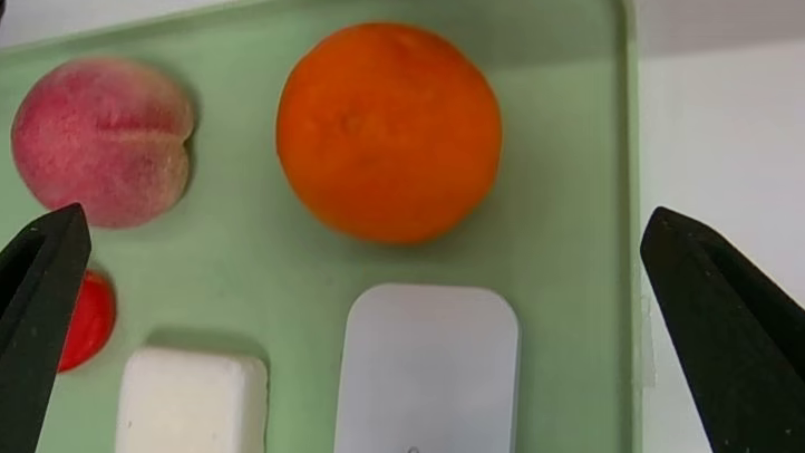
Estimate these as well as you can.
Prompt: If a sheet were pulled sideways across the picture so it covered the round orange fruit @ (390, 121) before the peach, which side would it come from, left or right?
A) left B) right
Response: B) right

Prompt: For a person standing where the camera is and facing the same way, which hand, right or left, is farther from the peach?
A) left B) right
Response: B) right

